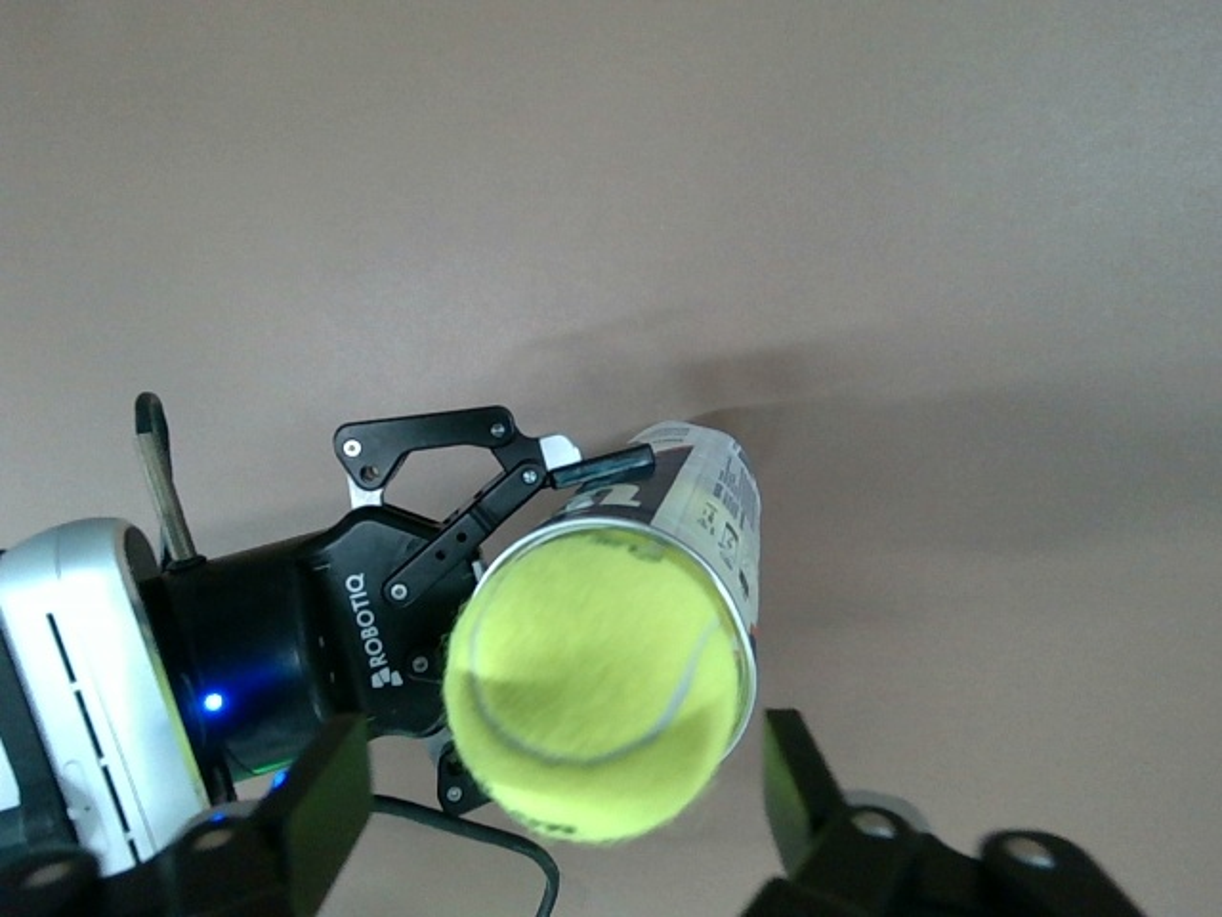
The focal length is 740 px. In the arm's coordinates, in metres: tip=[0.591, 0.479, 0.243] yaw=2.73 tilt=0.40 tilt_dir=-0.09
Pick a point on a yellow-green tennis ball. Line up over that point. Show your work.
Yellow-green tennis ball: at (592, 686)
Going straight down, the gripper lands at: (566, 730)
Error right in the image ≈ 0.007 m
Error up in the image ≈ 0.013 m
Image right, in the arm's axes = (cos(yaw), sin(yaw)) = (cos(2.73), sin(2.73)) = (-0.916, 0.400)
Image up, in the arm's axes = (-sin(yaw), cos(yaw)) = (-0.400, -0.916)
Move = error right · image right + error up · image up = 0.007 · (-0.916, 0.400) + 0.013 · (-0.400, -0.916) = (-0.012, -0.009) m
New position = tip + move = (0.591, 0.479) + (-0.012, -0.009) = (0.579, 0.470) m
Length of the move = √((-0.012)² + (-0.009)²) = 0.015 m
Lined up before moving (within 0.02 m)? 0.015 < 0.02, so yes
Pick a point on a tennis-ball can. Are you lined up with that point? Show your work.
Tennis-ball can: at (694, 507)
Going straight down, the gripper lands at: (566, 730)
Error right in the image ≈ 0.008 m
Error up in the image ≈ 0.031 m
Image right, in the arm's axes = (cos(yaw), sin(yaw)) = (cos(2.73), sin(2.73)) = (-0.916, 0.400)
Image up, in the arm's axes = (-sin(yaw), cos(yaw)) = (-0.400, -0.916)
Move = error right · image right + error up · image up = 0.008 · (-0.916, 0.400) + 0.031 · (-0.400, -0.916) = (-0.020, -0.025) m
New position = tip + move = (0.591, 0.479) + (-0.020, -0.025) = (0.571, 0.454) m
Length of the move = √((-0.020)² + (-0.025)²) = 0.032 m
Lined up (within 0.02 m)? 0.032 ≥ 0.02, so no
